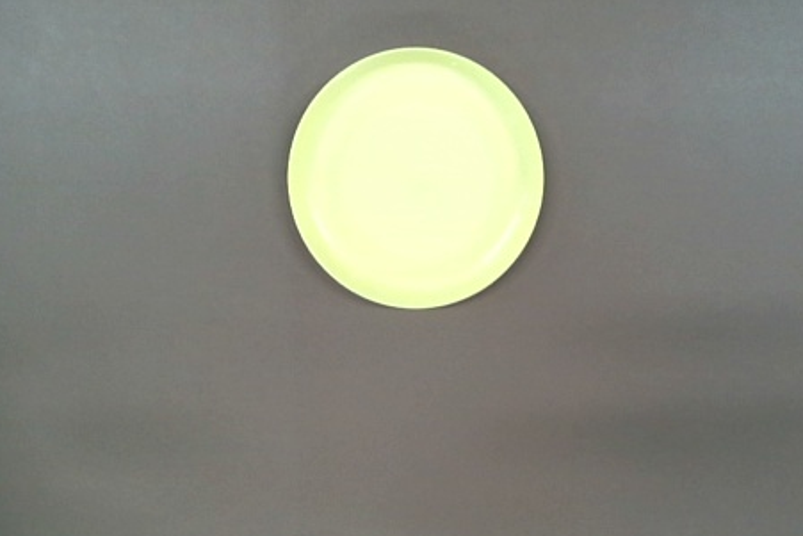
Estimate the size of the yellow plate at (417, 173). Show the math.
Real size ≈ 18.6 cm
Edges: (415, 48), (415, 307)
Size in pixels = 307 - 48 = 259 px
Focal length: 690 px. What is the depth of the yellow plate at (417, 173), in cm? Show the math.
Distance from the camera = focal length × real size / size in pixels = 690 × 18.6 / 259 = 49.6 cm
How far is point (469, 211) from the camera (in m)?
0.52
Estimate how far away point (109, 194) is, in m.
0.52
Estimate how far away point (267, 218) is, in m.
0.52
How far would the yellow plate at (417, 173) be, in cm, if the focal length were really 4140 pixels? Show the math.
Distance from the camera = focal length × real size / size in pixels = 4140 × 18.6 / 259 = 297.3 cm
